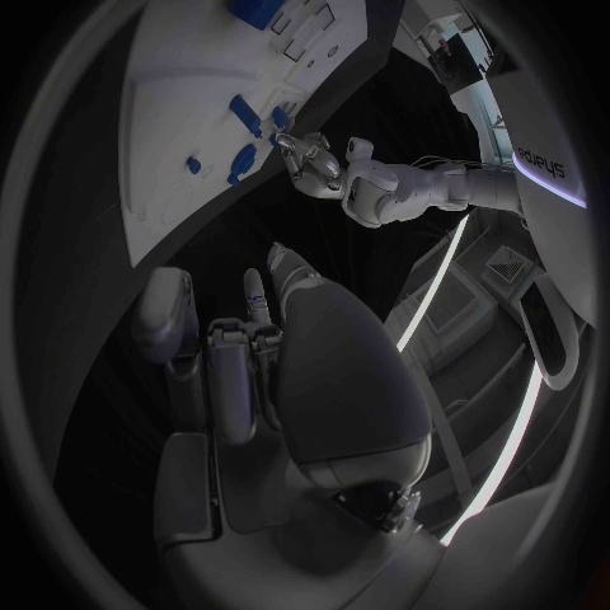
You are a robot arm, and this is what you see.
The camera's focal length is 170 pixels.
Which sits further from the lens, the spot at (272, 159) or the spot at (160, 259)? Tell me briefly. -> Farther: the spot at (272, 159)
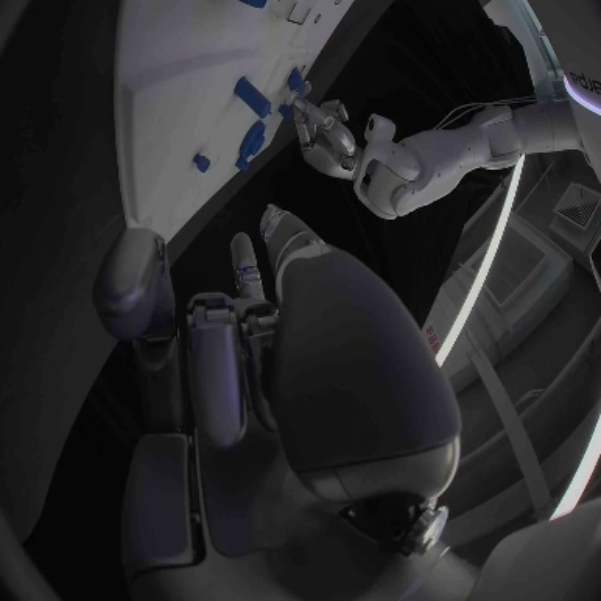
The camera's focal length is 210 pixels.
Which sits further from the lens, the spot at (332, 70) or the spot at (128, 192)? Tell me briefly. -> Farther: the spot at (332, 70)
